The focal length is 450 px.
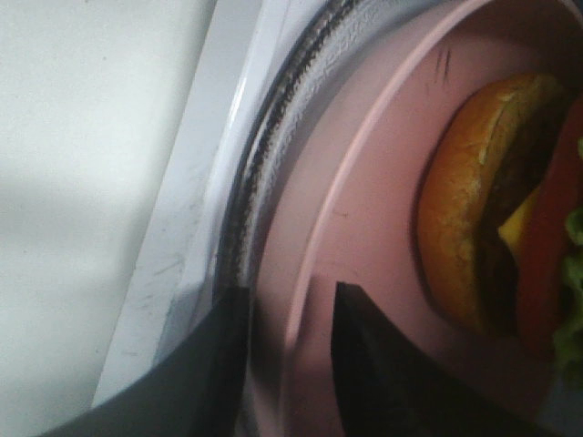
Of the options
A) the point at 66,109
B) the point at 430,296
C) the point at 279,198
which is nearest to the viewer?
the point at 279,198

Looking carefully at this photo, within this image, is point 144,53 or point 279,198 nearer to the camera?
point 279,198

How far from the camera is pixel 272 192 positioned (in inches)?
4.87

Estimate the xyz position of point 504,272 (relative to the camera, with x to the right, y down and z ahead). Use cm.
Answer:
(7.5, 2.5, 16.1)

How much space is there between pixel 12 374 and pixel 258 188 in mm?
104

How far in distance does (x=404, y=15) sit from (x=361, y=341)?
0.103 m

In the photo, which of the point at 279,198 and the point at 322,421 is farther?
the point at 322,421

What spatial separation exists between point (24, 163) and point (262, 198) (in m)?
0.075

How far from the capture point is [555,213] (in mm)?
129

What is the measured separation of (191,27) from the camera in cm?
16.2

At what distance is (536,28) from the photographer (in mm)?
158

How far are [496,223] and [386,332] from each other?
8.2 centimetres

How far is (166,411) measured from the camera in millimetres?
65

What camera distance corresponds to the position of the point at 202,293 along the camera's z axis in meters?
0.126

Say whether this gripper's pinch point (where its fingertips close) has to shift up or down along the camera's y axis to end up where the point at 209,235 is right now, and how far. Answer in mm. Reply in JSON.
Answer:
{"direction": "up", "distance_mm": 22}

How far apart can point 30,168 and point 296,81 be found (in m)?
0.085

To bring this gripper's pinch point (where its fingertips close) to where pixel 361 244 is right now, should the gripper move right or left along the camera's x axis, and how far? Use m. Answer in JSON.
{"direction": "right", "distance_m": 0.024}

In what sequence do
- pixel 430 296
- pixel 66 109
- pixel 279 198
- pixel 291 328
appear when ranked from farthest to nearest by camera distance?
pixel 430 296 → pixel 66 109 → pixel 279 198 → pixel 291 328

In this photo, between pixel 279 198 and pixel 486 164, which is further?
pixel 486 164

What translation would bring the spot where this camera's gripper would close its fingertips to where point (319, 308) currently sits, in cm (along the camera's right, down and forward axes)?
(0.9, 0.3, 2.6)

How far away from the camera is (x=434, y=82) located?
16.3cm

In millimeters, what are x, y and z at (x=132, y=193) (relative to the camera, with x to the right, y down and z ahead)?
(-56, -3, 161)

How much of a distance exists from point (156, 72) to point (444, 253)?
0.118 meters

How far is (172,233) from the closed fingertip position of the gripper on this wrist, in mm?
42

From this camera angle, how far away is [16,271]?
0.143 m

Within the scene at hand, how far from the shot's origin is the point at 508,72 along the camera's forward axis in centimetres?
17.5

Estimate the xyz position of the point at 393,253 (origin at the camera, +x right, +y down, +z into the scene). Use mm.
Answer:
(38, 19, 169)
